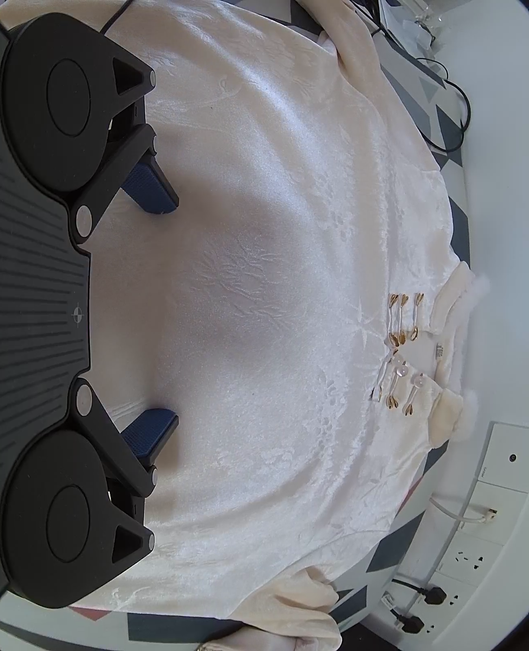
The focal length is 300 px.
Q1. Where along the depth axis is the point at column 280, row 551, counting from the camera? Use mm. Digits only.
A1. 184

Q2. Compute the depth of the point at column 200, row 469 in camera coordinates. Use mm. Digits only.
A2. 158

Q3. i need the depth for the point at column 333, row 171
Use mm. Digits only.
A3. 206

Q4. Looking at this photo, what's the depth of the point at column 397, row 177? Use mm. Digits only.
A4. 247

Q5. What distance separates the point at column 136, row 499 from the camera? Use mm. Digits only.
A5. 76

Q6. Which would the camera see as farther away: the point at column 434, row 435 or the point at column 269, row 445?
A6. point at column 434, row 435

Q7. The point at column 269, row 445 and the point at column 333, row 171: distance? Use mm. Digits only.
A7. 199

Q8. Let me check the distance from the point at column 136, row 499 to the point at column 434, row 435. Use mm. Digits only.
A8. 288

